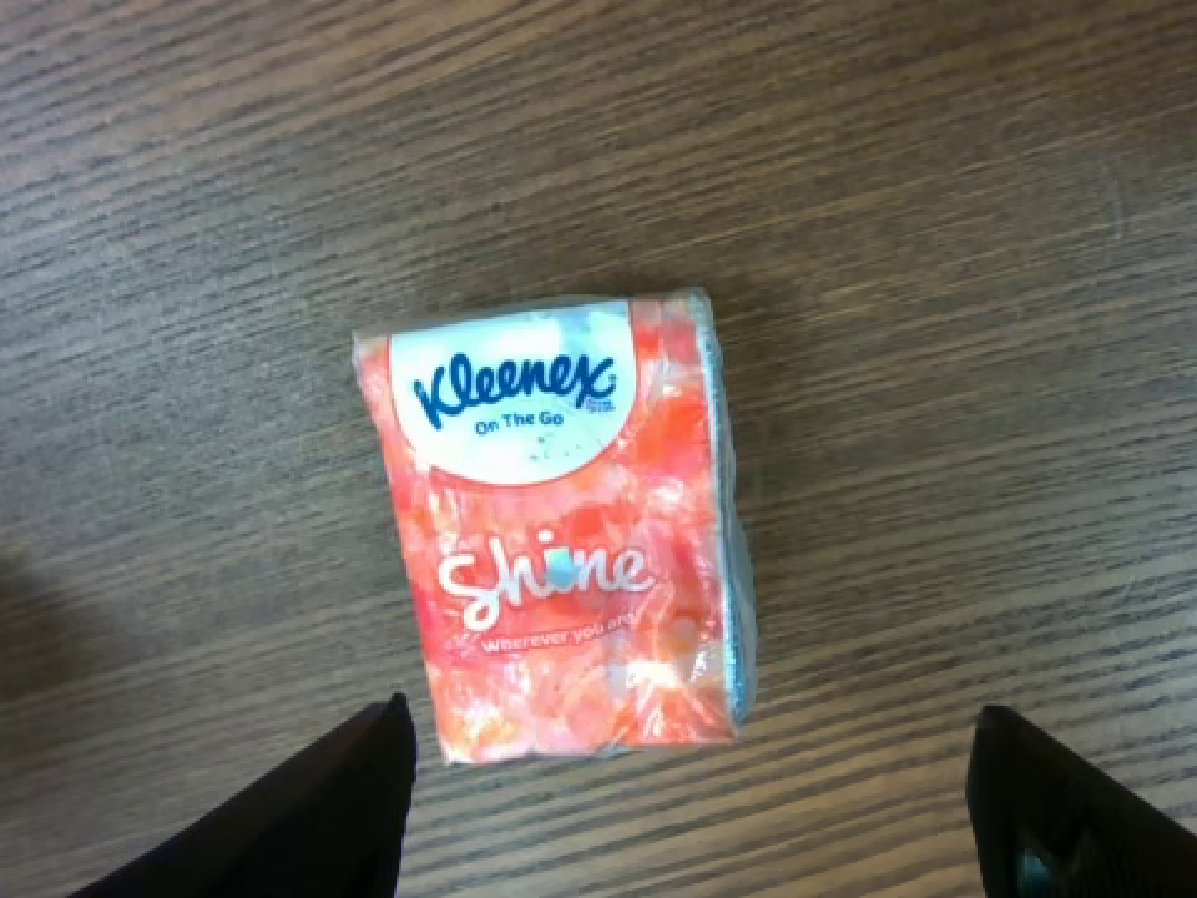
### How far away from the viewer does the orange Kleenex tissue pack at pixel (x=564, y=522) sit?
approx. 124 millimeters

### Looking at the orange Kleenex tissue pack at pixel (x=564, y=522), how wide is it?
approx. 52 millimeters

